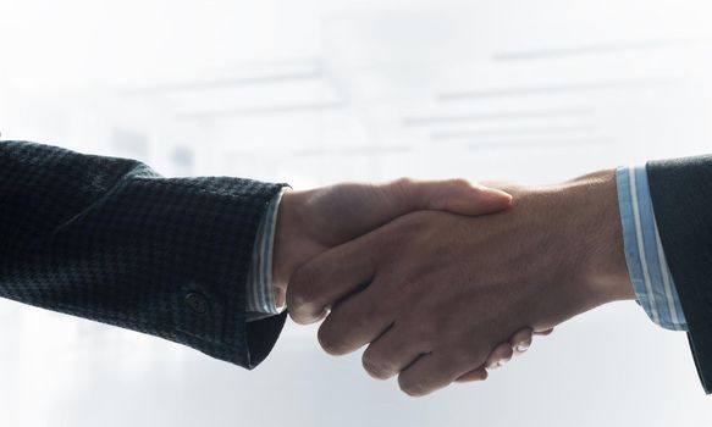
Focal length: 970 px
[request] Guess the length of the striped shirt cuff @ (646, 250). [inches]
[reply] My estimate is 3.2 inches.
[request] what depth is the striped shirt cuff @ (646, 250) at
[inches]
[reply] The depth is 18.6 inches.
